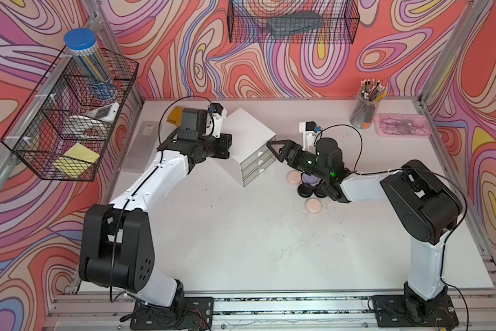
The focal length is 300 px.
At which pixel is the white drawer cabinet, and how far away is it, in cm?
(248, 155), 88.6 cm
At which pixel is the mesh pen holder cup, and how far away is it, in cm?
(364, 112), 108.7 cm
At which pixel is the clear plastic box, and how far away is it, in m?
(147, 134), 1.083 m
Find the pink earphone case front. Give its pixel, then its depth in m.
(311, 203), 0.928 m
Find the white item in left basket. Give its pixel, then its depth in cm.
(110, 112), 74.1 cm
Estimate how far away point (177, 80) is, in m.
1.187
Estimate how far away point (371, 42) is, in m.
1.078
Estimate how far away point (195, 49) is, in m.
1.095
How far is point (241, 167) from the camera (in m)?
0.883
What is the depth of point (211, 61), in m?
1.129
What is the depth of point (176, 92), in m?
1.238
